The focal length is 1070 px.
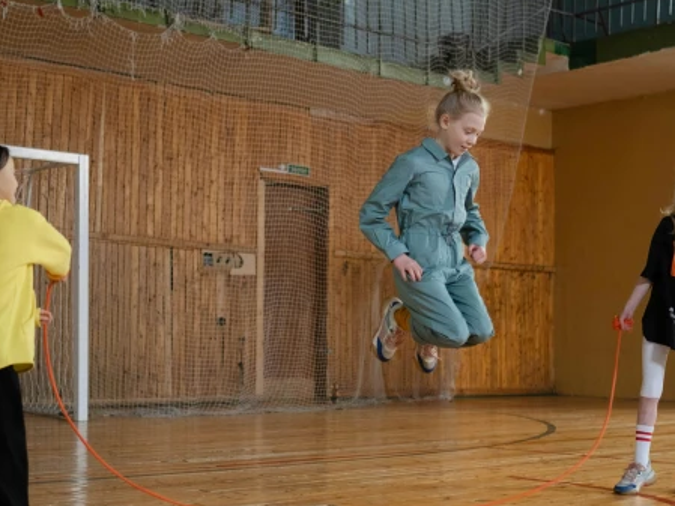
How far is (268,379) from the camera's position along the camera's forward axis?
10.5 m

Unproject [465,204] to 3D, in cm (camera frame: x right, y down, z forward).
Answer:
(54, -20, 452)

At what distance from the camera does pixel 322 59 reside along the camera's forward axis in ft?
32.7

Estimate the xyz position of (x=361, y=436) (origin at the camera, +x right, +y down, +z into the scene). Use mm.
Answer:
(167, 1270, 7329)

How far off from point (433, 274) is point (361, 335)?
694 cm

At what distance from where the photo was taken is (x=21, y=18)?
867 cm

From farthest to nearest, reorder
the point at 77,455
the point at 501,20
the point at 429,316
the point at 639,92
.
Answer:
the point at 639,92 > the point at 501,20 > the point at 77,455 > the point at 429,316

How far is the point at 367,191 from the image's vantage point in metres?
11.2

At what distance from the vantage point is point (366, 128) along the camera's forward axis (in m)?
11.2

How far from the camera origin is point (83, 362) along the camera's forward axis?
8.35m

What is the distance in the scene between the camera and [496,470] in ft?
17.6

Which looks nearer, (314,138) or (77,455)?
(77,455)

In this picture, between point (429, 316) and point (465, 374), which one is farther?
point (465, 374)

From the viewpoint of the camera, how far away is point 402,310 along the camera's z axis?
16.0 feet

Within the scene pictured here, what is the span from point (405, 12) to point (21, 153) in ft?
10.8

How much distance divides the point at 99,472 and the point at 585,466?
2.50m

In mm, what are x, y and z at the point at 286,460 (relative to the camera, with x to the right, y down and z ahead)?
(-281, 1141, 5812)

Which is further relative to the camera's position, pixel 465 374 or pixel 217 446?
pixel 465 374

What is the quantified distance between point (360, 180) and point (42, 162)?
330 cm

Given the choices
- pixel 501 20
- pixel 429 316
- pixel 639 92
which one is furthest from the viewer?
pixel 639 92

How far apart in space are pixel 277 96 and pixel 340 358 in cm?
275

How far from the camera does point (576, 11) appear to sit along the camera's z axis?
13.3m

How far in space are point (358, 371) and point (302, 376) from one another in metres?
0.66
